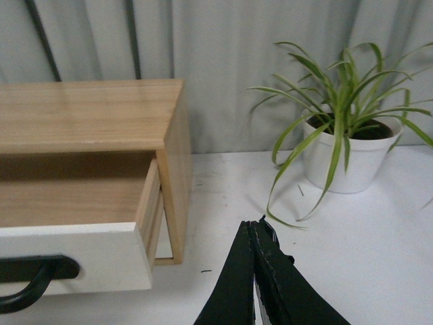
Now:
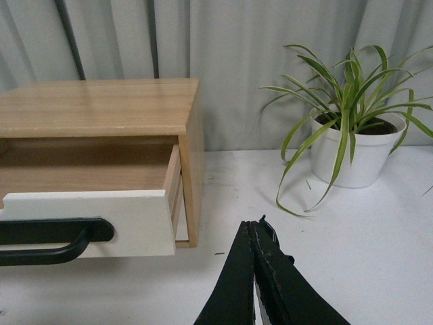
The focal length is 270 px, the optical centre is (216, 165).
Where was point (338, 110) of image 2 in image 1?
[331, 111]
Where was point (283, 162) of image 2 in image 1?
[274, 166]
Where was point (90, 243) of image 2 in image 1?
[52, 281]
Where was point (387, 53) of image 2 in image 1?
[383, 52]
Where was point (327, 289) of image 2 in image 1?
hidden
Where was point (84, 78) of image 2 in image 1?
[58, 79]
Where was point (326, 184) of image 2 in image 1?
[319, 190]
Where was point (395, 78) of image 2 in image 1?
[391, 78]
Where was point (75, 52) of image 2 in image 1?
[48, 51]
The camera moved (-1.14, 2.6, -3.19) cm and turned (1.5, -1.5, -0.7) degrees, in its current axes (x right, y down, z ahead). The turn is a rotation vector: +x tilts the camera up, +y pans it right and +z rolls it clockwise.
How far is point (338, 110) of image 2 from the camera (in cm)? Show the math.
Same point in image 1: (331, 111)
Lens distortion: small
Without the rotation = (331, 111) rotated by (-1.5, 1.5, 0.7) degrees = (339, 119)
Parallax in y = 119 - 110 = 9 px, too small to triangulate
Depth by eye ~ 61.0 cm
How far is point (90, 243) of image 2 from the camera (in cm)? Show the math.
Same point in image 1: (52, 281)
Lens distortion: small
Without the rotation = (52, 281) rotated by (-1.5, 1.5, 0.7) degrees = (58, 286)
Parallax in y = 286 - 243 = 43 px
Pixels from centre = 286 - 165 = 121 px
Depth = (focal length * move down - pixels from centre * move ahead) / parallax = (270 * 2.6 - 121 * (-3.19)) / 43 = (702 - (-385.99)) / 43 = 1087.99 / 43 = 25.3 cm
